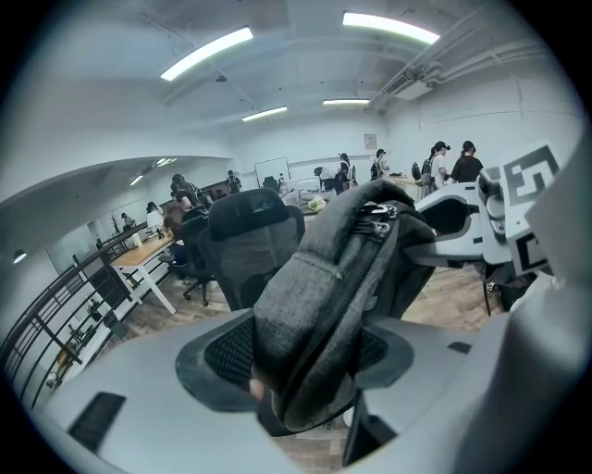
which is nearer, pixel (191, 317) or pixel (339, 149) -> pixel (191, 317)
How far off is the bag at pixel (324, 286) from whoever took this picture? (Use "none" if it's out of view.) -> That's 0.09 m.
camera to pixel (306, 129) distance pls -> Close to 4.37 m.
